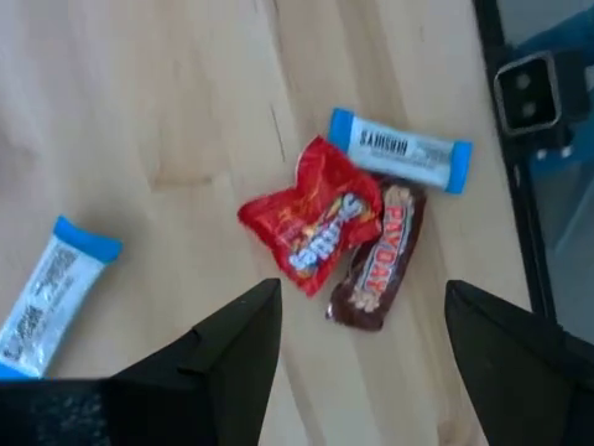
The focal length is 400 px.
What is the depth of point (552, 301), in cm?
30.4
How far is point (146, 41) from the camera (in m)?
0.218
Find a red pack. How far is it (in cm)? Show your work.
Location: (313, 221)
Opposite edges: (273, 255), (362, 172)
Size in the image = sqrt((362 - 273)^2 + (255 - 172)^2) = 122 px
True size ≈ 7.1 cm
Depth = focal length * true size / size in the image = 400 * 7.1 / 122 = 23.3 cm
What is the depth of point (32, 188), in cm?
20.8
